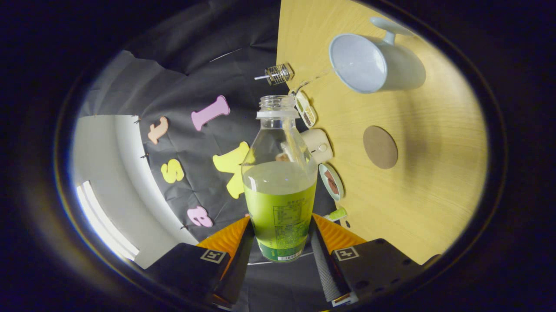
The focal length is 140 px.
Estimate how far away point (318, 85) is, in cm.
42.2
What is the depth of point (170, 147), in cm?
80.4
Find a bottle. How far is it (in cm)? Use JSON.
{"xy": [279, 166], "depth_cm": 9.2}
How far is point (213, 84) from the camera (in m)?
0.718
